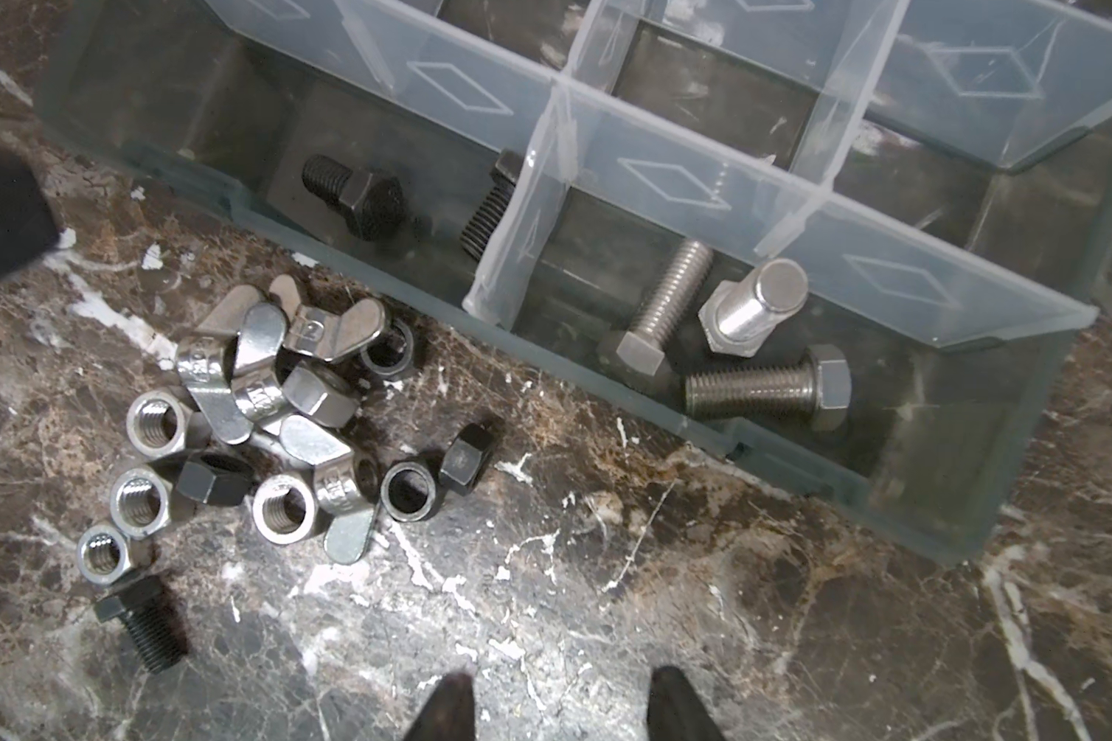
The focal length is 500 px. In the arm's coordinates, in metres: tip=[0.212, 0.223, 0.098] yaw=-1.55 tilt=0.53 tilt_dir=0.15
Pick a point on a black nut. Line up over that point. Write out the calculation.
Black nut: pixel (472, 444)
Going straight down, the gripper lands at: (575, 575)
Gap right in the picture ~ -0.033 m
Gap up in the picture ~ 0.046 m
Picture right, in the arm's axes = (cos(yaw), sin(yaw)) = (cos(-1.55), sin(-1.55)) = (0.021, -1.000)
Picture up, in the arm's axes = (-sin(yaw), cos(yaw)) = (1.000, 0.021)
Move = gap right * picture right + gap up * picture up = -0.033 * (0.021, -1.000) + 0.046 * (1.000, 0.021) = (0.045, 0.034) m
New position = tip + move = (0.212, 0.223) + (0.045, 0.034) = (0.257, 0.257) m
Distance to move = sqrt(0.045**2 + 0.034**2) = 0.056 m
Lined up before moving (within 0.02 m)? 0.056 >= 0.02, so no
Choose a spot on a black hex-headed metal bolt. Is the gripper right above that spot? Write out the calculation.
Black hex-headed metal bolt: pixel (133, 604)
Going straight down, the gripper lands at: (575, 575)
Gap right in the picture ~ -0.158 m
Gap up in the picture ~ -0.008 m
Picture right, in the arm's axes = (cos(yaw), sin(yaw)) = (cos(-1.55), sin(-1.55)) = (0.021, -1.000)
Picture up, in the arm's axes = (-sin(yaw), cos(yaw)) = (1.000, 0.021)
Move = gap right * picture right + gap up * picture up = -0.158 * (0.021, -1.000) + (-0.008) * (1.000, 0.021) = (-0.011, 0.158) m
New position = tip + move = (0.212, 0.223) + (-0.011, 0.158) = (0.201, 0.381) m
Distance to move = sqrt((-0.011)**2 + 0.158**2) = 0.158 m
Lined up (within 0.02 m)? 0.158 >= 0.02, so no
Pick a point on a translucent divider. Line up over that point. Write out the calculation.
Translucent divider: pixel (1008, 69)
Going straight down, the gripper lands at: (575, 575)
Gap right in the picture ~ 0.127 m
Gap up in the picture ~ 0.145 m
Picture right, in the arm's axes = (cos(yaw), sin(yaw)) = (cos(-1.55), sin(-1.55)) = (0.021, -1.000)
Picture up, in the arm's axes = (-sin(yaw), cos(yaw)) = (1.000, 0.021)
Move = gap right * picture right + gap up * picture up = 0.127 * (0.021, -1.000) + 0.145 * (1.000, 0.021) = (0.148, -0.124) m
New position = tip + move = (0.212, 0.223) + (0.148, -0.124) = (0.360, 0.099) m
Distance to move = sqrt(0.148**2 + (-0.124)**2) = 0.193 m
Lined up before moving (within 0.02 m)? 0.193 >= 0.02, so no
